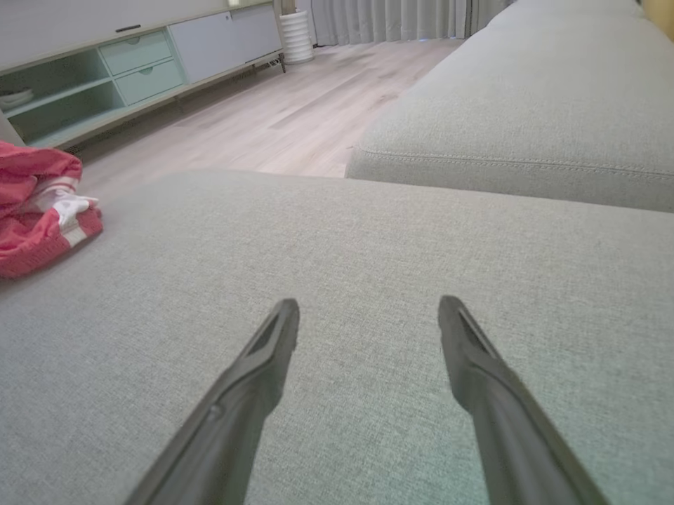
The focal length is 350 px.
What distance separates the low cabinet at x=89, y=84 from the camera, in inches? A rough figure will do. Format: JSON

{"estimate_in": 74}

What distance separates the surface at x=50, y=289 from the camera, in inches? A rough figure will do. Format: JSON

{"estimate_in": 12}

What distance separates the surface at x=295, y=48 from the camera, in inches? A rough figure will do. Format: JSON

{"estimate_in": 124}

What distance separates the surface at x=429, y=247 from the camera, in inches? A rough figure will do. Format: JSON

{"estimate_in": 10}

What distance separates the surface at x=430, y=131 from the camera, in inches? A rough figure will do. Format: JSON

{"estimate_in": 20}

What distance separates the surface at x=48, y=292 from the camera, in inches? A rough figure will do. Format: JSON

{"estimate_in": 12}

